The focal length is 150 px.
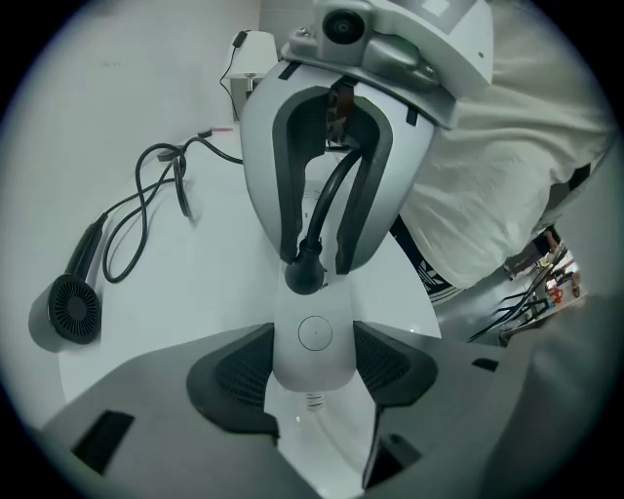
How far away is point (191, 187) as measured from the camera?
191 millimetres

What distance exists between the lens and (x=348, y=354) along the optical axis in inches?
3.17

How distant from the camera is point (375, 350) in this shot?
64mm

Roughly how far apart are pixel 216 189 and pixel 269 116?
7.69 inches

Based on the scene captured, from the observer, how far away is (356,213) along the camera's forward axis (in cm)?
6.5

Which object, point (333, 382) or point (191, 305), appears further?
point (191, 305)

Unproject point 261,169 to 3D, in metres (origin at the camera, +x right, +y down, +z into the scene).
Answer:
(-0.024, -0.038, 0.062)

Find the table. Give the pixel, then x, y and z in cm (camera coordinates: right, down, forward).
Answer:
[195,282], at (-11.3, 3.1, 11.6)

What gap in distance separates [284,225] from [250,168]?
0.108ft

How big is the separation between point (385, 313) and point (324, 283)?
0.084 meters

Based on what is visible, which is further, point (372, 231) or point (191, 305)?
point (191, 305)

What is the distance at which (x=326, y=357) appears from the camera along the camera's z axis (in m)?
0.077

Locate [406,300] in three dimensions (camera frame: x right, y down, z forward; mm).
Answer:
(103, 56, 144)

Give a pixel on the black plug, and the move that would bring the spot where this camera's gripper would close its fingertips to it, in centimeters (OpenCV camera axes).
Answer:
(305, 273), offset (-1.3, -3.8, -1.7)

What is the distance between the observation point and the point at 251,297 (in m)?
0.120

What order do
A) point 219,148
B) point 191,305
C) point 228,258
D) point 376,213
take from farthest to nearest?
point 219,148
point 228,258
point 191,305
point 376,213

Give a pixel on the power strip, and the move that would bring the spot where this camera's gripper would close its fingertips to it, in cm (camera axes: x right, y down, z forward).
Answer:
(312, 336), offset (-0.9, 0.0, -2.7)

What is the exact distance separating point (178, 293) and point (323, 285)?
0.440 ft

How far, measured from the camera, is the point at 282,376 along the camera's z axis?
0.069 meters

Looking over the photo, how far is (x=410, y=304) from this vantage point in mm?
141
